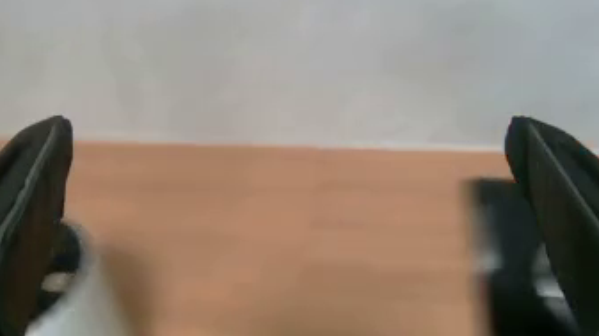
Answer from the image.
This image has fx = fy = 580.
Find the depth of the spot at pixel (422, 52). In cm, please.

77.9 cm.

What's the distance to the spot at pixel (118, 214) from the camera position in cm?

81.7 cm.

Need the closer of the spot at pixel (427, 77) and the spot at pixel (454, 278) to the camera.

The spot at pixel (454, 278).

How far does the camera sit from the spot at pixel (320, 68) in cm?

81.6 cm.

Depth to the spot at pixel (171, 89), please. In cm, please.

88.1 cm.

What is the depth value of the spot at pixel (283, 52) in cm?

81.0 cm.

